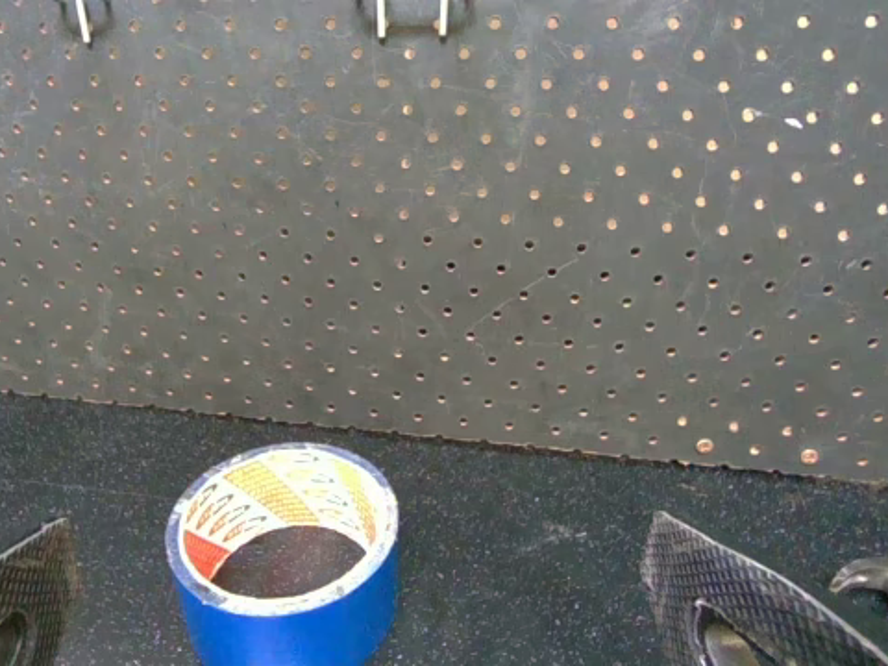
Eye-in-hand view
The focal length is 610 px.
- Would the centre of the photo get closer to the tape roll at (283, 518) if the tape roll at (283, 518) were nudged slightly leftward?
- no
- With pixel x increasing to the right, is the image centre's x minus the tape roll at (283, 518)'s x-coordinate negative or positive?
- positive
